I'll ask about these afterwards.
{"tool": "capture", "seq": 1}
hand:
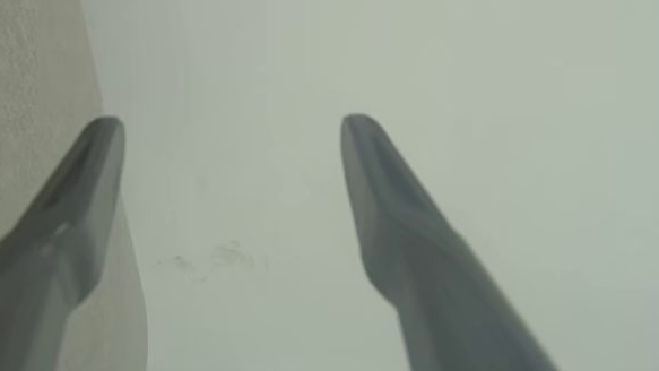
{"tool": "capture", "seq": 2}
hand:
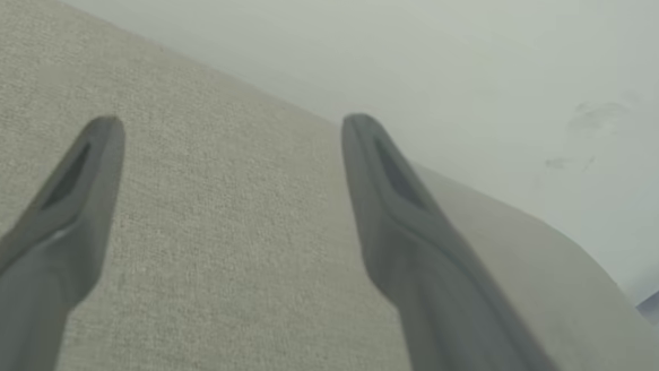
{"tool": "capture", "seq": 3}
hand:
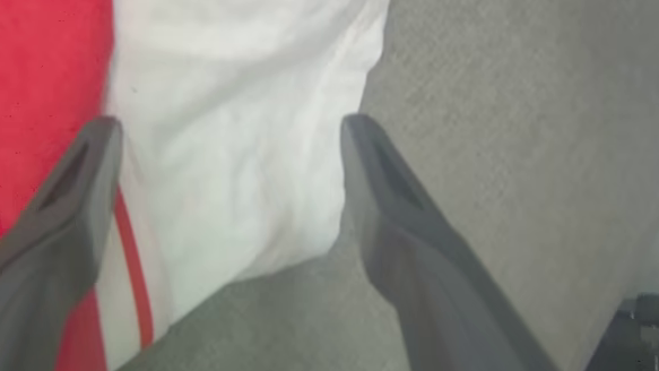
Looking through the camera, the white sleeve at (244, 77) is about 16 centimetres away.
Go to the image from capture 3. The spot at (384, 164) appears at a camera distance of 9 centimetres.
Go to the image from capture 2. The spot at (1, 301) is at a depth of 7 centimetres.
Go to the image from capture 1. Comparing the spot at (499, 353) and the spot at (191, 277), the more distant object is the spot at (191, 277).
